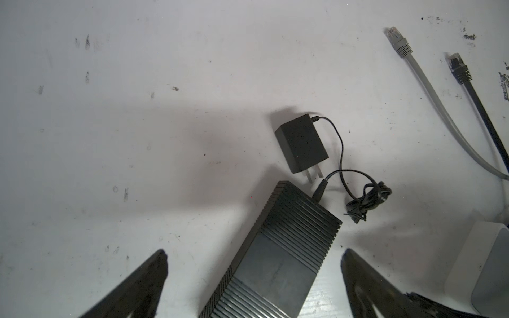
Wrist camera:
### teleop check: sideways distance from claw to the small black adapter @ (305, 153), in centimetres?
right 5.3 cm

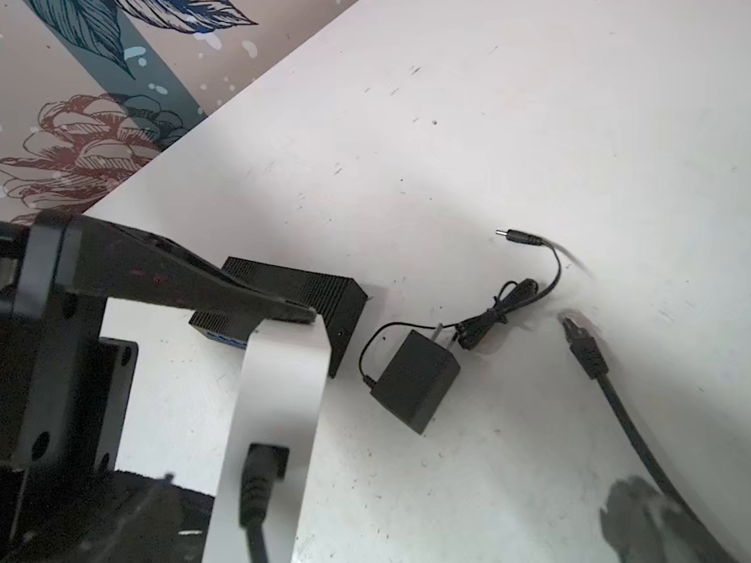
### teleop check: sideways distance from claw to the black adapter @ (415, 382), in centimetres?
right 1.4 cm

